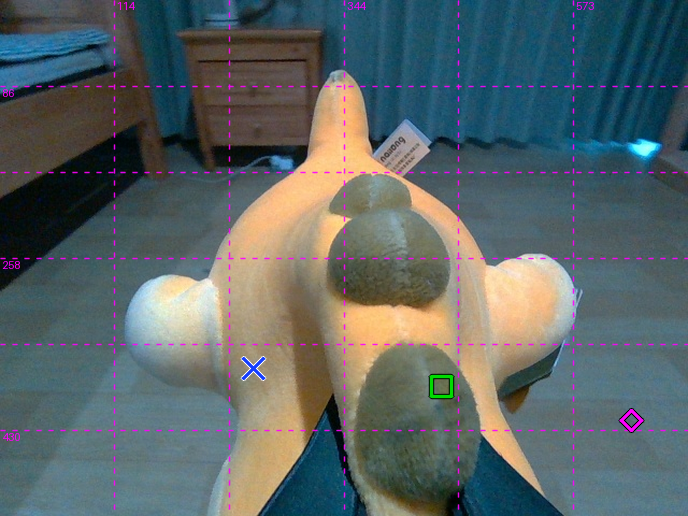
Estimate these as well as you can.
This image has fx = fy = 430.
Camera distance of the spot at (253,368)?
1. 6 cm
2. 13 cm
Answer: 2
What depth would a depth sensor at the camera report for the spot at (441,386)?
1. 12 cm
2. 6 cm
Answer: 2
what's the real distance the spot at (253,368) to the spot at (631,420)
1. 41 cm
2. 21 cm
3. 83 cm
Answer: 3
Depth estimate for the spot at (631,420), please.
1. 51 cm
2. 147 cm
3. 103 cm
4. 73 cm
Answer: 4
